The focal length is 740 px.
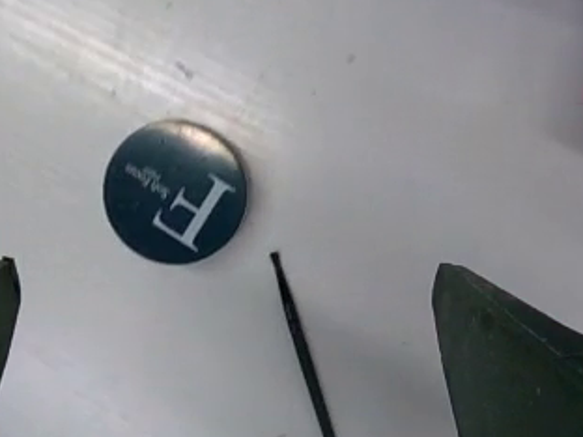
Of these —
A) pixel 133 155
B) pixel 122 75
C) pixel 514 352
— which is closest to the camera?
pixel 514 352

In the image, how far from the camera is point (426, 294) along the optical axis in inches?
13.56

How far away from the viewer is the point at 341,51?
1.107ft

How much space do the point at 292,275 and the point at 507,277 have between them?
0.099 meters

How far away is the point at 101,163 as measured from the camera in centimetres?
34.1

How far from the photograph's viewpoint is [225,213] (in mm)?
317

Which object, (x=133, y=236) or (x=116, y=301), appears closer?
(x=133, y=236)

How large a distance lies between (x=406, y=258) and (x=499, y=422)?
9.11 inches

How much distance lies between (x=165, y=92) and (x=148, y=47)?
0.022 m

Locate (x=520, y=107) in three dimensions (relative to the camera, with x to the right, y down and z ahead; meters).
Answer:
(0.104, -0.051, 0.339)

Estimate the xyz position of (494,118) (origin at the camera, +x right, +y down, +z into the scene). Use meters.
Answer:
(0.092, -0.046, 0.339)

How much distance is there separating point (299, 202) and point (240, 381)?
0.291 feet

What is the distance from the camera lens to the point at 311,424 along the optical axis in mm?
349

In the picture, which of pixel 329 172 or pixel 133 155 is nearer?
pixel 133 155

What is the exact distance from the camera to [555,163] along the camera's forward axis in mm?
341

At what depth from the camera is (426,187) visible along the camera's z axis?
1.120 ft

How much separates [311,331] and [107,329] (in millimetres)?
96

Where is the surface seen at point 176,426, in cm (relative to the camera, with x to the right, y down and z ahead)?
(-5.5, 9.8, 34.9)

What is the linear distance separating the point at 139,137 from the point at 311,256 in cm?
9.6

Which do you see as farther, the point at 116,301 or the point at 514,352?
the point at 116,301

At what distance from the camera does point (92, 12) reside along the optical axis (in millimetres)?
336

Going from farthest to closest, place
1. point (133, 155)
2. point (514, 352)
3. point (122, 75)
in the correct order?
point (122, 75)
point (133, 155)
point (514, 352)

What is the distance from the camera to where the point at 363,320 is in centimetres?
34.5
